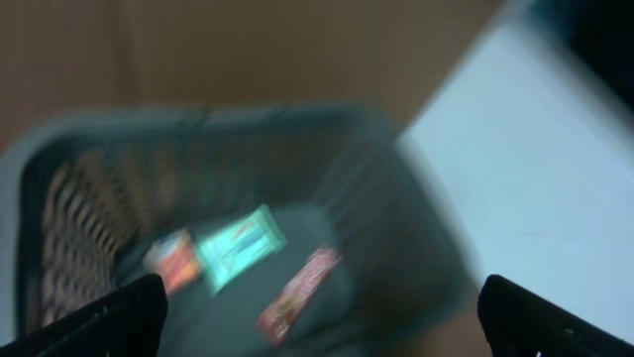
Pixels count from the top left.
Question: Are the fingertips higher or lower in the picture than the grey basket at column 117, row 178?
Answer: lower

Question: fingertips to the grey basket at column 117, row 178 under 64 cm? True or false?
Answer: true

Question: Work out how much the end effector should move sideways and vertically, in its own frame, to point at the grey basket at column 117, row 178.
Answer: left: 23.2 cm, down: 8.9 cm

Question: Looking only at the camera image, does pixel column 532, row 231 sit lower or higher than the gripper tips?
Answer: higher

